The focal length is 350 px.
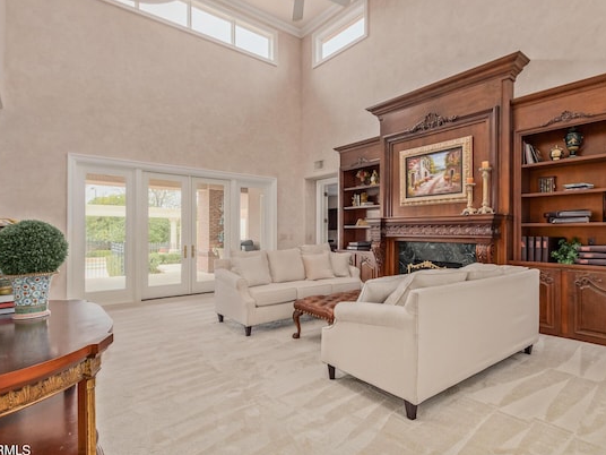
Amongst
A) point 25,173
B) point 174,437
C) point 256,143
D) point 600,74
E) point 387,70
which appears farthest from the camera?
point 256,143

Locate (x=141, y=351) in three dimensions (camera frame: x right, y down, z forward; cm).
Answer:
(-160, 123, 349)

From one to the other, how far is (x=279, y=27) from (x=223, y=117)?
254 centimetres

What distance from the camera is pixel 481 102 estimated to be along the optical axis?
4383 millimetres

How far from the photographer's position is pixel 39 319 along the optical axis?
1.31m

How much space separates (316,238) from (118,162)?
4.21m

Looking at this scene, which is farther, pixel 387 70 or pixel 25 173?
pixel 387 70

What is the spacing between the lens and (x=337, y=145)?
707cm

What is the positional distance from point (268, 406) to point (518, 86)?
4622 mm

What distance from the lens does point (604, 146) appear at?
3698mm

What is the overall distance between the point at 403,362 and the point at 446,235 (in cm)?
293

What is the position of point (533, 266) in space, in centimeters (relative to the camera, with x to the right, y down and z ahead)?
(264, 45, 388)

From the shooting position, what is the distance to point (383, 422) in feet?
6.89

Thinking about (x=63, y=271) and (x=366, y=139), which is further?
(x=366, y=139)

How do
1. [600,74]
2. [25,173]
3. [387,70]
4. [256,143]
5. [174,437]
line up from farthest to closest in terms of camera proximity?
[256,143] > [387,70] > [25,173] > [600,74] > [174,437]

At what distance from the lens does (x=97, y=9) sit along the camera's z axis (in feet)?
18.2

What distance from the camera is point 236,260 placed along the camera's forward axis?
173 inches

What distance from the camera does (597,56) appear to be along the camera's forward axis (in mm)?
3693

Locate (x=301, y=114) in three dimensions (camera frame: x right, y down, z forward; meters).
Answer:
(-0.03, -2.59, 8.00)

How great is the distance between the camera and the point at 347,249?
6610mm

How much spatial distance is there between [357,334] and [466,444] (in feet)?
2.90

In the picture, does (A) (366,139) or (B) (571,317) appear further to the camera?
(A) (366,139)

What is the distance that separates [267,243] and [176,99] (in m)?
3.27
